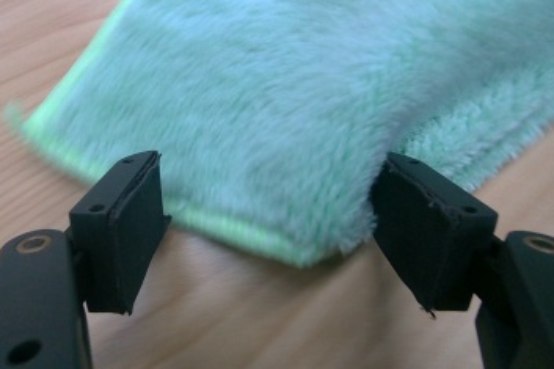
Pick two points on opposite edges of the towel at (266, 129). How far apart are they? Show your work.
Actual size ≈ 18.1 cm
Edge pixels: (14, 129), (545, 129)
Size in the image = 545 - 14 = 531 px
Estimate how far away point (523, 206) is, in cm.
11.0
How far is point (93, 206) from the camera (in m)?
0.067
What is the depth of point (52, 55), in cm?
12.8
